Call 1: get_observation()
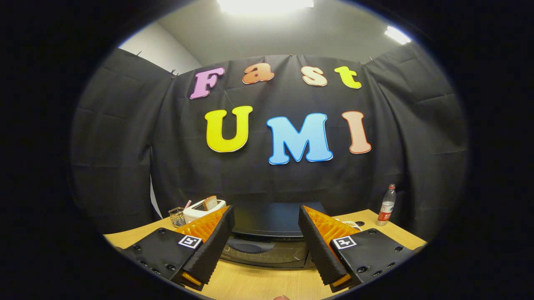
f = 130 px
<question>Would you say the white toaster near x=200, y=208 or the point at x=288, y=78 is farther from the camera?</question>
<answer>the point at x=288, y=78</answer>
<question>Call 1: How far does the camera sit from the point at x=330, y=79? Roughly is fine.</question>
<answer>29 in</answer>
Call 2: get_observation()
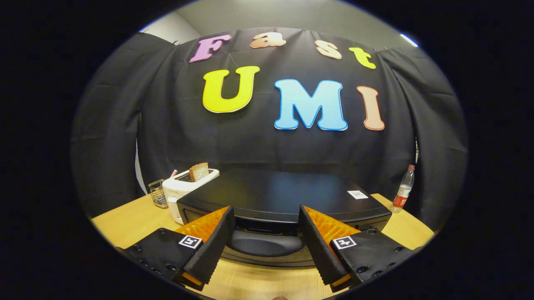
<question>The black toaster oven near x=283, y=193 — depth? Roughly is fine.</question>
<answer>9 in</answer>
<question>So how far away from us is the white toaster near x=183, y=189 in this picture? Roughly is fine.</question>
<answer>10 in</answer>
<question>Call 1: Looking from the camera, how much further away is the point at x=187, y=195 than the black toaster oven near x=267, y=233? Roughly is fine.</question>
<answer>18 in</answer>
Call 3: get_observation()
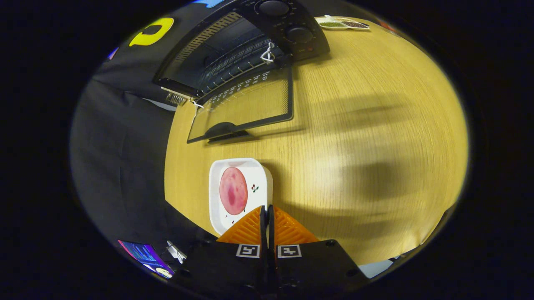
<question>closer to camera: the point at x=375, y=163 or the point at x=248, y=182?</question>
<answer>the point at x=375, y=163</answer>
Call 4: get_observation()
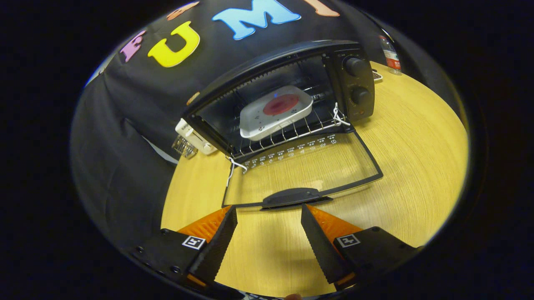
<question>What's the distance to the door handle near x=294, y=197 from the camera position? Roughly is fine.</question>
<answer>6 in</answer>
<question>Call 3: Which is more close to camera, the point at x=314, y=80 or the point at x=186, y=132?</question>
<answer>the point at x=314, y=80</answer>
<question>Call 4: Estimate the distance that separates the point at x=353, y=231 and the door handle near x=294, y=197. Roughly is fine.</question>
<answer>4 in</answer>
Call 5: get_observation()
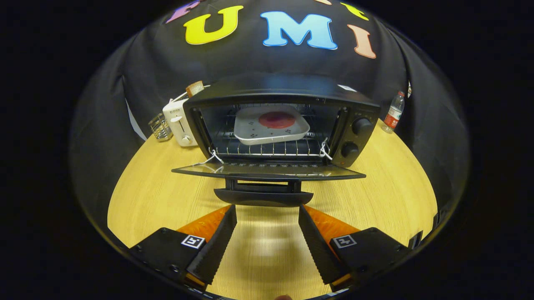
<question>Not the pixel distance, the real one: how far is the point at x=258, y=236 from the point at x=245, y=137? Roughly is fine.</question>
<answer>8 in</answer>
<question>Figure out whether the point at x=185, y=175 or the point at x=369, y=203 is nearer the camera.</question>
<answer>the point at x=369, y=203</answer>
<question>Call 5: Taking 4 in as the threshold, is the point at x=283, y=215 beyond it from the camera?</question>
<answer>yep</answer>
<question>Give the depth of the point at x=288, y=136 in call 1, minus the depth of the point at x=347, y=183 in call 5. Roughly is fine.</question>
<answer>19 in</answer>
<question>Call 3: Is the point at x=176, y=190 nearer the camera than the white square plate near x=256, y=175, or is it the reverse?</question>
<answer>the white square plate near x=256, y=175</answer>
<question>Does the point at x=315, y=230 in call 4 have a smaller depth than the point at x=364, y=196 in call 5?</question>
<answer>yep</answer>
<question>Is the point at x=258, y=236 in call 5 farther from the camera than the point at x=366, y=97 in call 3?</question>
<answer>yep</answer>
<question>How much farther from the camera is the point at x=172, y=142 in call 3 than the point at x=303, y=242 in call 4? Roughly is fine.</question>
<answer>12 in</answer>
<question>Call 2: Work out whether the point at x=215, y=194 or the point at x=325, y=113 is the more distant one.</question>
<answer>the point at x=325, y=113</answer>
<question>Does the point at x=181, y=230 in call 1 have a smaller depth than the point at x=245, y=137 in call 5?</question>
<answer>yep</answer>
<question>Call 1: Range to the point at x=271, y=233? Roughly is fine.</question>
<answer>9 in</answer>
